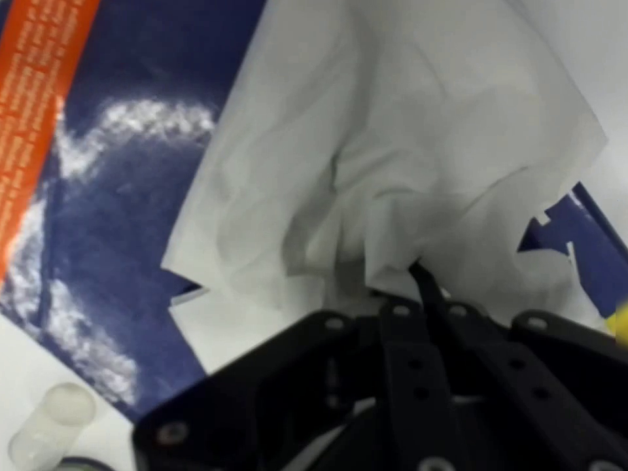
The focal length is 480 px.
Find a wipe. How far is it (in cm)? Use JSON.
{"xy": [400, 138], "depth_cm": 14.9}
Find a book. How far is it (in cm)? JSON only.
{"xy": [120, 215], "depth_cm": 15.5}
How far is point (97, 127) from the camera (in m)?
0.147
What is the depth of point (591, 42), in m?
0.194
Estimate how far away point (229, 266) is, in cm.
15.5
